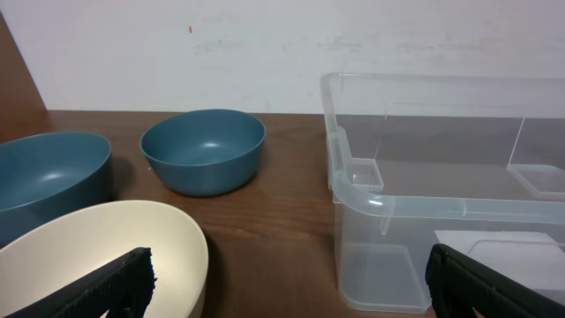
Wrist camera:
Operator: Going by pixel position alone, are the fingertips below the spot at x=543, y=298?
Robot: No.
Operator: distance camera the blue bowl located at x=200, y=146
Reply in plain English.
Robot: Around 46.8 centimetres.
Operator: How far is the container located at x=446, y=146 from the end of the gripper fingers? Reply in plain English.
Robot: That's about 40.9 centimetres.
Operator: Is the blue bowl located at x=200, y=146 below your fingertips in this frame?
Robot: No.
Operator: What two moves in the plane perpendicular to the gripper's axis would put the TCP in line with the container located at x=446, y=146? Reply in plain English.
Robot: The alignment correction needed for the container located at x=446, y=146 in the tool frame is 23.9 centimetres to the right and 9.5 centimetres down.
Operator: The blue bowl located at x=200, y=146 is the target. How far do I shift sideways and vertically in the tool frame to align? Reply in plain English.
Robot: Go 13.7 centimetres to the left and 11.4 centimetres down.
